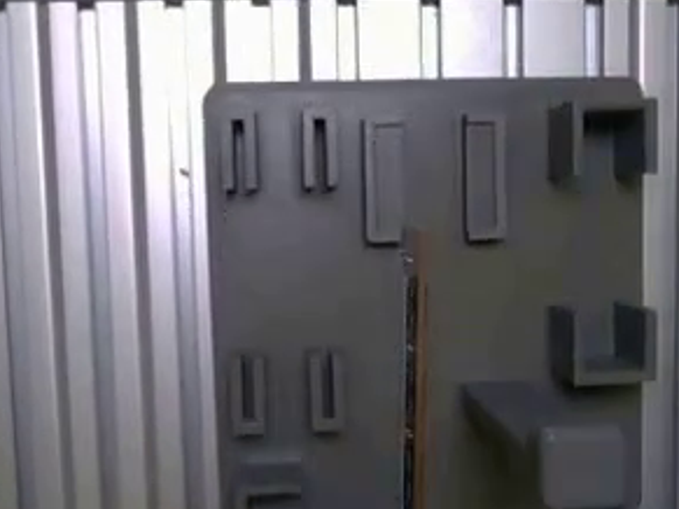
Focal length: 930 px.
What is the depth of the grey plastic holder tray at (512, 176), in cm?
43.1
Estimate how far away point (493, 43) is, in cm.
43.3
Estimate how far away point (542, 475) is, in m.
0.309
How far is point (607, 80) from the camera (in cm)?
43.3
